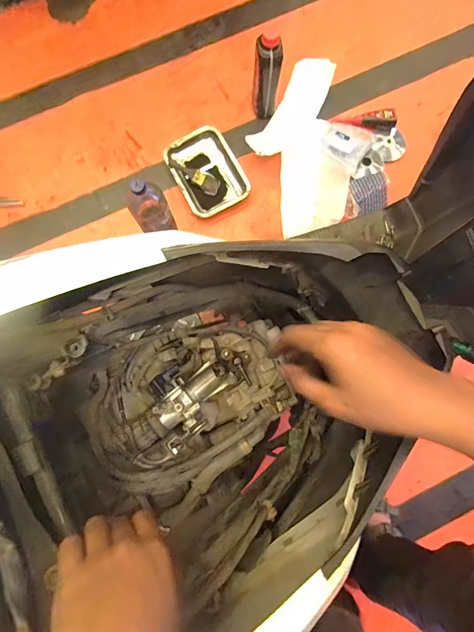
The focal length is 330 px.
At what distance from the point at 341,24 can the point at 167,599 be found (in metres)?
1.612

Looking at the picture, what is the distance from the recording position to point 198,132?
1.007 metres

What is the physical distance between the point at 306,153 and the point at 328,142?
7.4 centimetres

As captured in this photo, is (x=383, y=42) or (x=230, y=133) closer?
(x=230, y=133)

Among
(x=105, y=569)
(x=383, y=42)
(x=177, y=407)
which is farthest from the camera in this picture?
(x=383, y=42)

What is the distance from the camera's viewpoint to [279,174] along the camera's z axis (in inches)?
39.62

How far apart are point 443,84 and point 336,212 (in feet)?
1.985

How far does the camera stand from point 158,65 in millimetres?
1119

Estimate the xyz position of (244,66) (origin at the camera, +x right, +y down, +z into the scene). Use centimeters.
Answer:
(2.7, -85.1, 112.8)

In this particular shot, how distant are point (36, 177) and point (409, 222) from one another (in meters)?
1.064

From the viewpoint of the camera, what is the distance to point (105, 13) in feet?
3.866

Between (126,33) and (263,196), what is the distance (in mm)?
835

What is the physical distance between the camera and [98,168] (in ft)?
3.424

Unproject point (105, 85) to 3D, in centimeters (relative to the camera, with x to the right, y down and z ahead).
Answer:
(-43.0, -75.7, 108.5)

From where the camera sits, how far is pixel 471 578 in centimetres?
45.9

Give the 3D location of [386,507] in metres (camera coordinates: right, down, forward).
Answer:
(0.394, 0.507, 0.873)

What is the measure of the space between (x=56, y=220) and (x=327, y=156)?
83.1cm

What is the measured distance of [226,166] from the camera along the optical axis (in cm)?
102.4

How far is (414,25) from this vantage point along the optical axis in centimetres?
122.1

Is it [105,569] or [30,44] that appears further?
[30,44]

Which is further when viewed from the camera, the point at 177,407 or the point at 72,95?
the point at 72,95

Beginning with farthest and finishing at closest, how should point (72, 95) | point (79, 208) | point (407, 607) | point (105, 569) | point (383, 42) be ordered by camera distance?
point (383, 42)
point (72, 95)
point (79, 208)
point (407, 607)
point (105, 569)

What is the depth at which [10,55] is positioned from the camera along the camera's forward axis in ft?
3.743
